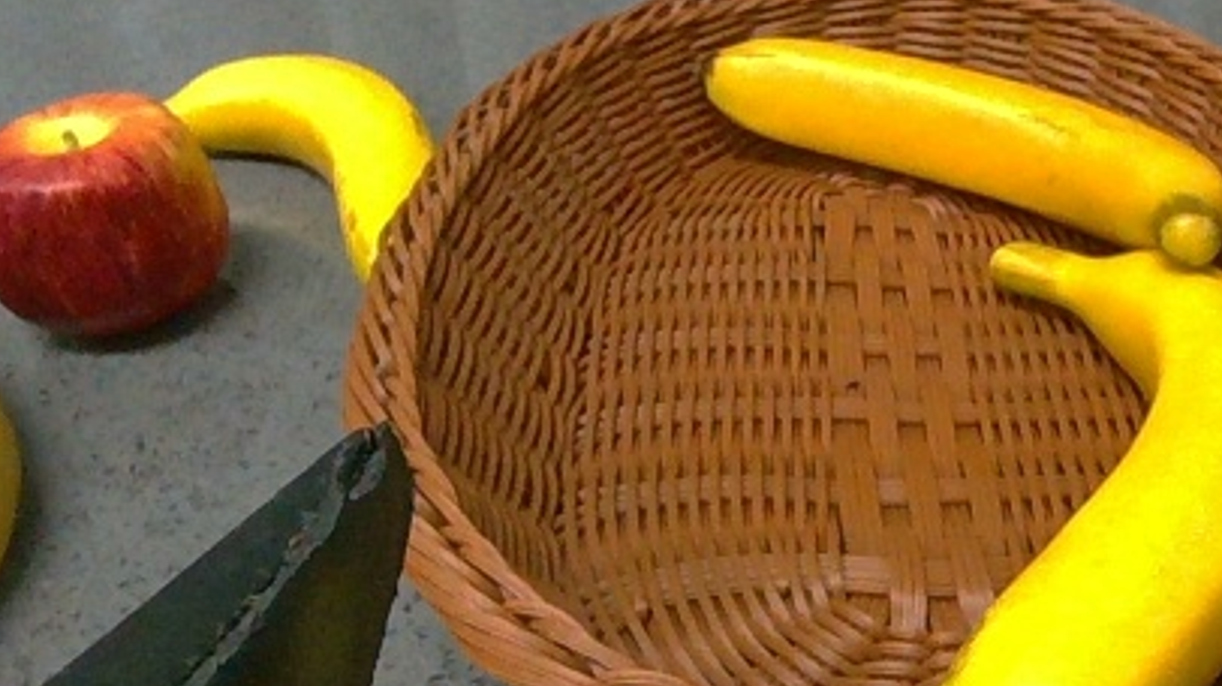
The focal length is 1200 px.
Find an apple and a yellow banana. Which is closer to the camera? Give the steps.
Apple: at (91, 212), depth ≈ 33.3 cm
Yellow banana: at (1015, 142), depth ≈ 37.2 cm
Comparison: 33.3 < 37.2
Closer to the camera: apple
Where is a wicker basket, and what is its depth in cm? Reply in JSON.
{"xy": [708, 383], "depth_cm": 32.4}
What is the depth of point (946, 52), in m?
0.43
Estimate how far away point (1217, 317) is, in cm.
29.3
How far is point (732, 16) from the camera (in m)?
0.42
